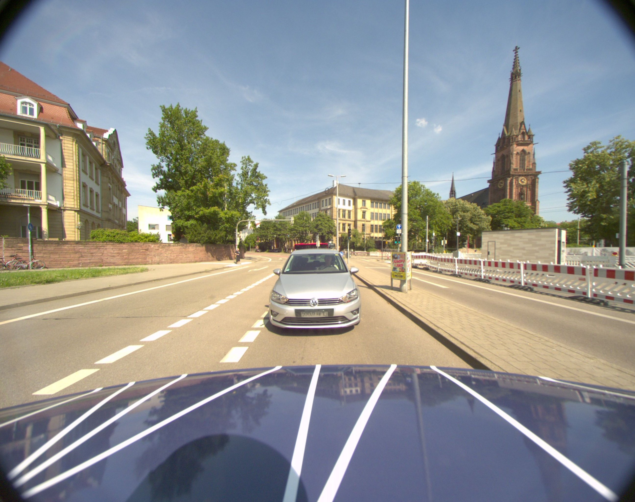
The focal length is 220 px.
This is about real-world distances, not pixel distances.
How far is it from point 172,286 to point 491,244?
65.7 feet

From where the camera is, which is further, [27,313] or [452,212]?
[452,212]

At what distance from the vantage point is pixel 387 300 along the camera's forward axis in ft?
21.5

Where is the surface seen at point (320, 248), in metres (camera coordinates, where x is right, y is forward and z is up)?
(0.34, 50.28, 1.11)

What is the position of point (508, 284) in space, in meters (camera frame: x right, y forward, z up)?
(8.23, 9.65, -1.33)

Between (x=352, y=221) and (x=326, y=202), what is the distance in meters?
11.2

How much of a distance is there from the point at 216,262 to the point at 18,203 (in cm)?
1873

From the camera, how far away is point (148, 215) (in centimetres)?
7126

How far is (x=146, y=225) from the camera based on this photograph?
7110cm

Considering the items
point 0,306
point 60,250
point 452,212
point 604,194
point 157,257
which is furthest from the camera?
point 452,212

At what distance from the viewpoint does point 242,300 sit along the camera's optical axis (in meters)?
7.59

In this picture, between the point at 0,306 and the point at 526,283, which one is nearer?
the point at 0,306

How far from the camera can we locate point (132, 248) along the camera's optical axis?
68.5 feet

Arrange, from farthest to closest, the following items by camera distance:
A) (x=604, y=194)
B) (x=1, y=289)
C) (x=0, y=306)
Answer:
(x=604, y=194), (x=1, y=289), (x=0, y=306)

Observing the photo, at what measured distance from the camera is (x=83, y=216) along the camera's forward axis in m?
27.7

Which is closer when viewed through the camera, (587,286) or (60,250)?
(587,286)

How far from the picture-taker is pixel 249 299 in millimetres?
7831

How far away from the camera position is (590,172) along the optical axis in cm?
3844

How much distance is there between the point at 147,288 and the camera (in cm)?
1066

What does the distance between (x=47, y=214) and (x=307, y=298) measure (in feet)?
112

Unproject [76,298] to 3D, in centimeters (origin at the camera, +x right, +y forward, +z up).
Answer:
(-898, 827, -166)

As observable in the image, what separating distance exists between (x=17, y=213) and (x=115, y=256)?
1523 centimetres

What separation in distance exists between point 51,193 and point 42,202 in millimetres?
1310
